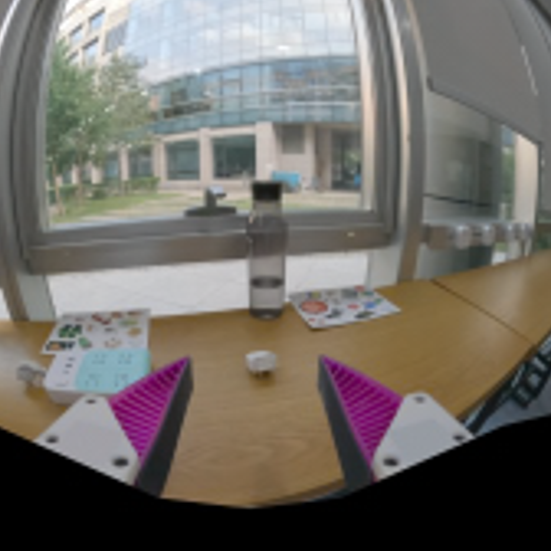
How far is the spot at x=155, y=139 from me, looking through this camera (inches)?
20.7 inches.

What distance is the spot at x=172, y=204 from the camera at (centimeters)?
The spot at x=172, y=204 sits about 58.5 centimeters away.

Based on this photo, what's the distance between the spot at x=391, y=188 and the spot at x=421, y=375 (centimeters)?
It comes to 46.1 centimeters.

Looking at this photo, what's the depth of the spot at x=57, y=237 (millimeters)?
Looks like 492 millimeters.

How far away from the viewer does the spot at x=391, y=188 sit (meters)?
It's 0.650 meters away.

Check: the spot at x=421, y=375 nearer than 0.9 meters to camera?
yes

